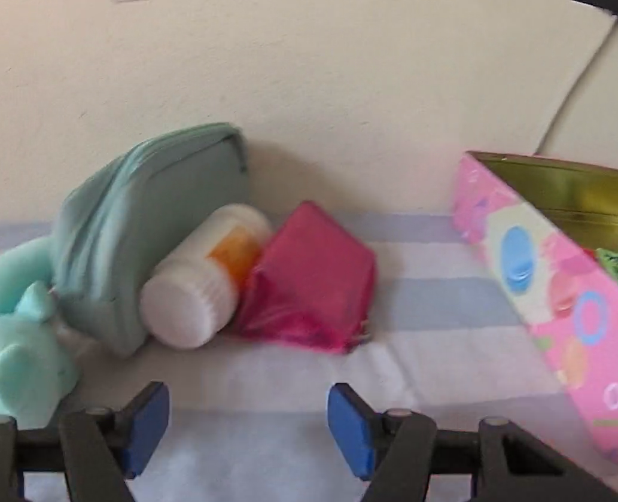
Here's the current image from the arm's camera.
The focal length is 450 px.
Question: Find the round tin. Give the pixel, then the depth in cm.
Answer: I can't answer that: there isn't a round tin in the photo.

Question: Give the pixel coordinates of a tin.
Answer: (550, 286)

